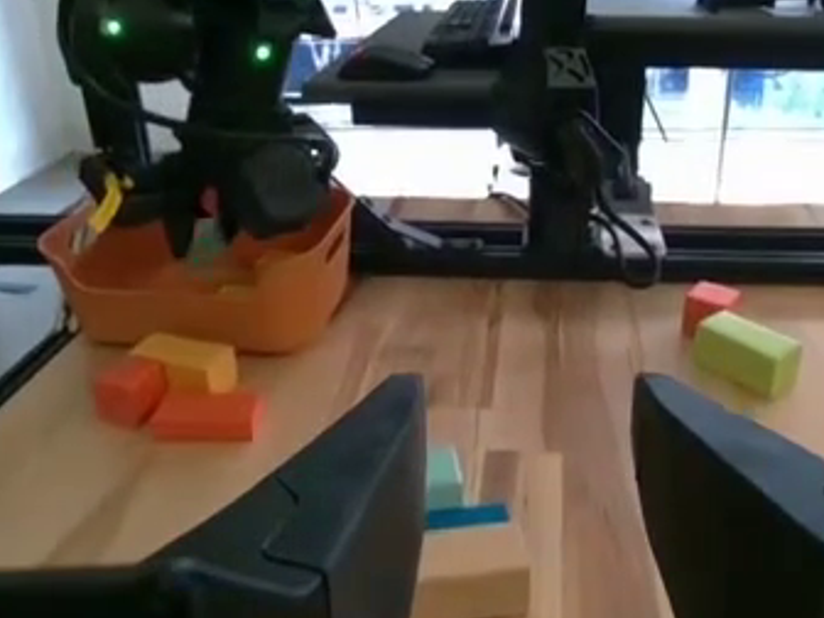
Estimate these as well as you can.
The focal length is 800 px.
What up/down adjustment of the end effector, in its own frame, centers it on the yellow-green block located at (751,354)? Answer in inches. down: 6.7 in
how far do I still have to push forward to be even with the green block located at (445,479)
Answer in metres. 0.237 m
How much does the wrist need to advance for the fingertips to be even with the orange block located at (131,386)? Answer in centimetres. 32.6 cm
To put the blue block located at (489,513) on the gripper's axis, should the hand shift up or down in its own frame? down
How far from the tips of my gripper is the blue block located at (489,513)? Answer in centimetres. 29.5 cm
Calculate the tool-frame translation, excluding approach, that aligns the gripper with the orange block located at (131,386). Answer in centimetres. left: 21.2 cm, then down: 17.8 cm
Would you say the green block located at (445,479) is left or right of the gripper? left
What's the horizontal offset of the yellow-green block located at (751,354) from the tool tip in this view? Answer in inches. right: 6.6 in
